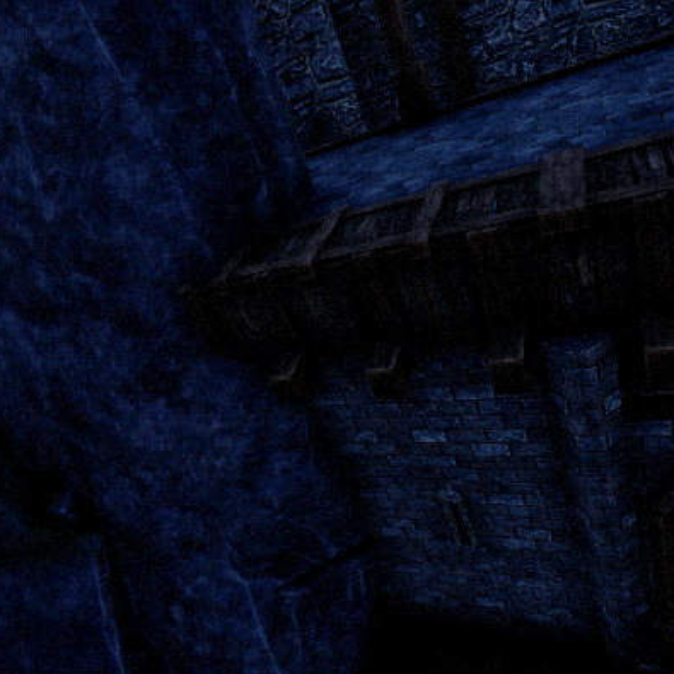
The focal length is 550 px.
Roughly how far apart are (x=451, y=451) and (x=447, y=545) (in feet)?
5.53

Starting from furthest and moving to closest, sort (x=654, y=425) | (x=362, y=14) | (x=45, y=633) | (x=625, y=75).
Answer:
(x=362, y=14)
(x=45, y=633)
(x=625, y=75)
(x=654, y=425)

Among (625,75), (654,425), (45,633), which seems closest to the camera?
(654,425)

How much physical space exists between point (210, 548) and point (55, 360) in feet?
9.36

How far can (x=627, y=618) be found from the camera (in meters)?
6.22

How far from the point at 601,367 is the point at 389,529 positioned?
357 cm

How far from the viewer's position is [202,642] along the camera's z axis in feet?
21.4

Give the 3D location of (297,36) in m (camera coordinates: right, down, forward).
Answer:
(-0.68, -4.89, 8.92)

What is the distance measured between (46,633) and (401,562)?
4.55 meters

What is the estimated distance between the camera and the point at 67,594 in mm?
6327

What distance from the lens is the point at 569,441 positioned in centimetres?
509

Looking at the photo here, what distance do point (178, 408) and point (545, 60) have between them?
837 centimetres

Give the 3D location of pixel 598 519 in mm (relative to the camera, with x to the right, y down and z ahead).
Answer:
(2421, 1724, 5435)

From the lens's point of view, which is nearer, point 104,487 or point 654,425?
point 654,425

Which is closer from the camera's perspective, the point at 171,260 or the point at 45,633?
the point at 171,260

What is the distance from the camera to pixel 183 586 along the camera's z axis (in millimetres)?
6373

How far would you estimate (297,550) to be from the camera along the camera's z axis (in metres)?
6.73

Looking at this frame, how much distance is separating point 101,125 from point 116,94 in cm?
34

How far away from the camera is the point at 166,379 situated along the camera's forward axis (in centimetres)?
589

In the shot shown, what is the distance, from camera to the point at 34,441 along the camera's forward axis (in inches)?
255

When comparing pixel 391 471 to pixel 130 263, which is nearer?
pixel 130 263

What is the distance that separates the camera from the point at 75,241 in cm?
561

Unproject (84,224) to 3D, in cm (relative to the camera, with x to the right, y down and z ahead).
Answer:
(-271, -120, 557)
